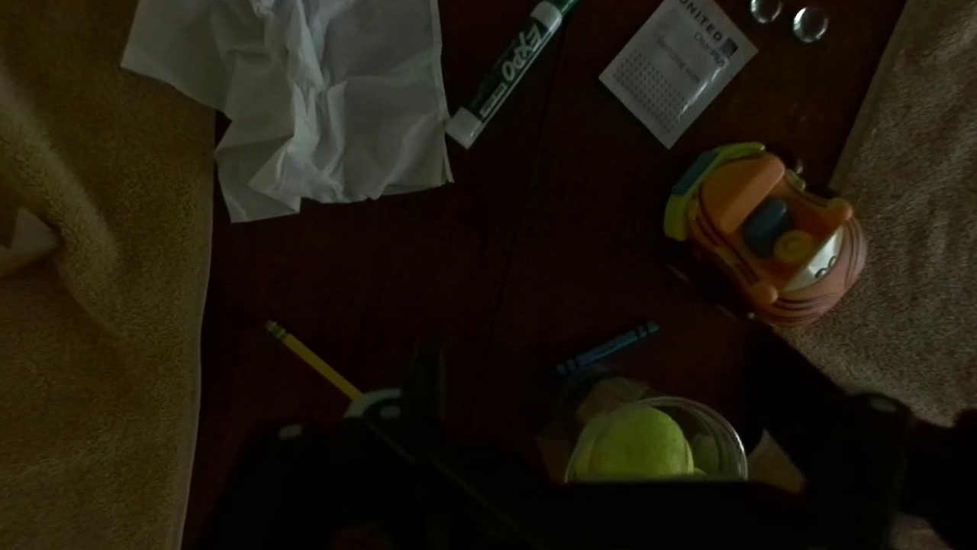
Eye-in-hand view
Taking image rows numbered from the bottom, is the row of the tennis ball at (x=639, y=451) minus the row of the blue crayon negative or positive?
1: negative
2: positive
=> 1
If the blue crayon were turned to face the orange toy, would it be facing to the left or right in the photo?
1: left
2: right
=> 2
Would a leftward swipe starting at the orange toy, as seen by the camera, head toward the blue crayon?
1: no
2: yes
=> 2
